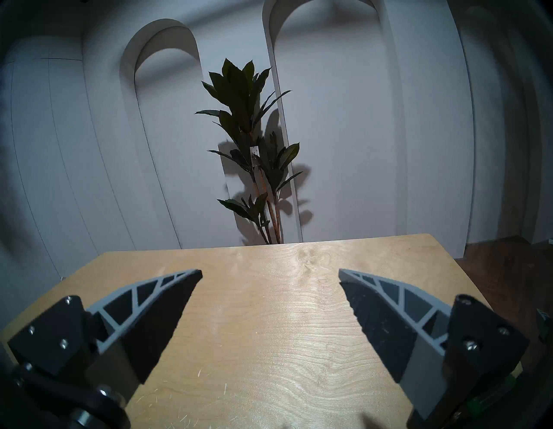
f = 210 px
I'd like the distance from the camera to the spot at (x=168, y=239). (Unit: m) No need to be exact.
2.0
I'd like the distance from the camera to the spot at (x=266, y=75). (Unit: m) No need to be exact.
1.1
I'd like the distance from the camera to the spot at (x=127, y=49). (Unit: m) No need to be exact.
1.4
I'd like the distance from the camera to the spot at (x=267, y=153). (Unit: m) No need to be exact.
1.4
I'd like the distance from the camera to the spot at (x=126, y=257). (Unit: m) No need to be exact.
0.7
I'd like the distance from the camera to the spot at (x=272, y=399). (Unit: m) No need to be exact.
0.2
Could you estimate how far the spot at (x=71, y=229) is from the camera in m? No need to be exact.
1.5
